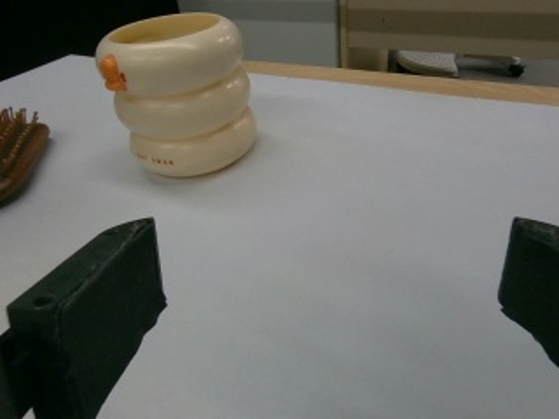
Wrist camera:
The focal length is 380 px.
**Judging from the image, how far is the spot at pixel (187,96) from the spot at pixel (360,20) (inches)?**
From the spot at pixel (187,96) to the spot at pixel (360,20) it is 51 inches.

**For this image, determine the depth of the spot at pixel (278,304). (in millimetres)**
The camera sees the spot at pixel (278,304) at a depth of 193 millimetres.

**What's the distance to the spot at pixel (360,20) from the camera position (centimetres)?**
The spot at pixel (360,20) lies at roughly 135 centimetres from the camera.

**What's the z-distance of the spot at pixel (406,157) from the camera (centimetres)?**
The camera sees the spot at pixel (406,157) at a depth of 28 centimetres.

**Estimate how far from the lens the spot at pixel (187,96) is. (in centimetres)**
The z-distance from the camera to the spot at pixel (187,96) is 26 centimetres.

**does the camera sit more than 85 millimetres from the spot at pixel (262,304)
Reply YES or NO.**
YES

